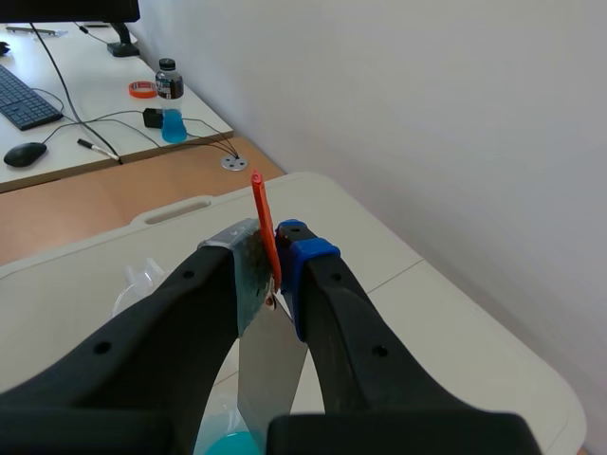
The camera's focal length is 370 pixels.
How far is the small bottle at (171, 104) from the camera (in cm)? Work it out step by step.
Physical span ≈ 22.5 cm
Edges: (166, 59), (176, 142)
Apparent span = sqrt((176 - 166)^2 + (142 - 59)^2) = 84 px
Depth = focal length * physical span / apparent span = 370 * 22.5 / 84 = 99.1 cm
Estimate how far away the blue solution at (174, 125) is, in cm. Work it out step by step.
Physical span ≈ 9.2 cm
Edges: (174, 109), (174, 142)
Apparent span = 142 - 109 = 33 px
Depth = focal length * physical span / apparent span = 370 * 9.2 / 33 = 103.2 cm
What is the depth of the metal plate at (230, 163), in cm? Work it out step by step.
Physical span ≈ 7.3 cm
Edges: (221, 163), (248, 163)
Apparent span = 248 - 221 = 27 px
Depth = focal length * physical span / apparent span = 370 * 7.3 / 27 = 100.0 cm
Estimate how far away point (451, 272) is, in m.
0.720
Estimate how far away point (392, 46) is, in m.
0.653
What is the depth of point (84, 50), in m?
1.404
